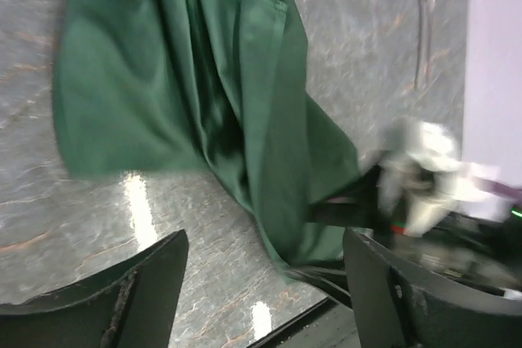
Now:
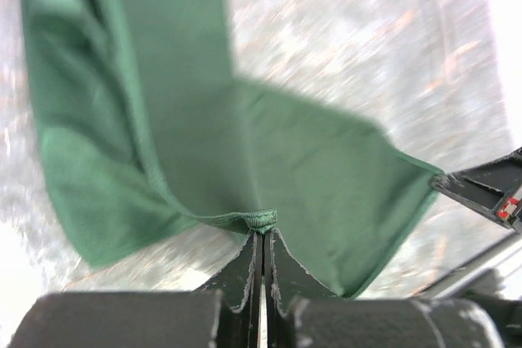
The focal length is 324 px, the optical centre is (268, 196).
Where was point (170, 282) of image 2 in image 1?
hidden
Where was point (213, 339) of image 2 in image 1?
on the gripper
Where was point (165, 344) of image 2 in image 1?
on the gripper
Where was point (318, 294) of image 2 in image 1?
on the gripper
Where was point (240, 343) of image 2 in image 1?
on the gripper
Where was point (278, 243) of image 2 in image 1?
on the gripper
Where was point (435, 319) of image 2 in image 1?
on the gripper
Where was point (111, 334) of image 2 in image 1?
on the gripper
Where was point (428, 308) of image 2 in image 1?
on the gripper
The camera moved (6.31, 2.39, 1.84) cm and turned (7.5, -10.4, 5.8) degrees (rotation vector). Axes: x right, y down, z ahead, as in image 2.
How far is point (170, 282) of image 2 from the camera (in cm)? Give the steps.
Match in image 1: hidden, so can't triangulate
Estimated depth ~ 27.6 cm
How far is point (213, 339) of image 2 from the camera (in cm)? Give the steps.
Match in image 1: it moves with the camera, so can't triangulate
Estimated depth ~ 3.3 cm
